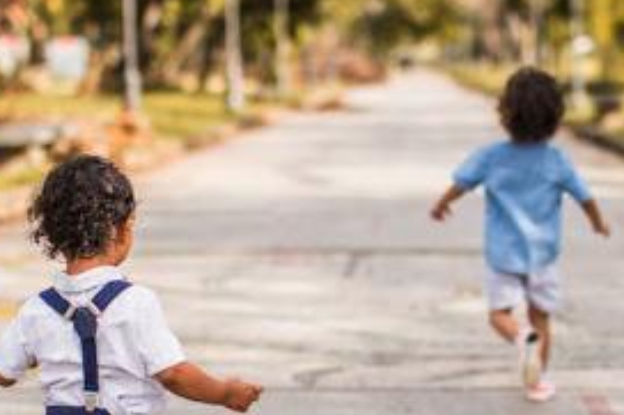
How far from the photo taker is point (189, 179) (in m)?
21.6

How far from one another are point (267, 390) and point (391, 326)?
187 cm

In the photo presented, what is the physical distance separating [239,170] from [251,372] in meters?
15.0

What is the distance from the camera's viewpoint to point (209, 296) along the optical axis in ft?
36.1

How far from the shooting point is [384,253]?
13247mm

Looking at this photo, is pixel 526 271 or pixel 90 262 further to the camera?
pixel 526 271

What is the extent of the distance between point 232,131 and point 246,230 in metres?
19.7

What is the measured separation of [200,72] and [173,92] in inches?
384

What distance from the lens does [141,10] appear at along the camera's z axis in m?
50.7

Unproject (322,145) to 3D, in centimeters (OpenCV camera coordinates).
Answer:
(17, -103, 2988)

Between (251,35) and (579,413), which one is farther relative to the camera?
(251,35)

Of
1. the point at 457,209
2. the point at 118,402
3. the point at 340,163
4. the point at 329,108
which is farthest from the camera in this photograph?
the point at 329,108

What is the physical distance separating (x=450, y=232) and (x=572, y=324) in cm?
498

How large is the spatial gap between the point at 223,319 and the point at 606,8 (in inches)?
2625

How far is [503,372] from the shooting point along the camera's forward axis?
8.33 metres

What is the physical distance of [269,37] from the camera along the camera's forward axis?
195 ft

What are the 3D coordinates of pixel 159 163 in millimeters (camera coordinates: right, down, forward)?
(-2074, -590, 24482)

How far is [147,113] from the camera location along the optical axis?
121 feet

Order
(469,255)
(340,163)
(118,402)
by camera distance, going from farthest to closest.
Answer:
(340,163), (469,255), (118,402)

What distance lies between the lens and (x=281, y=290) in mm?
11326

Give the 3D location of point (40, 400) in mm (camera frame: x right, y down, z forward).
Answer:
(-1176, 834, 7752)

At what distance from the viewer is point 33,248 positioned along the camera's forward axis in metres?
13.7

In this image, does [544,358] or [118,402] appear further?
[544,358]
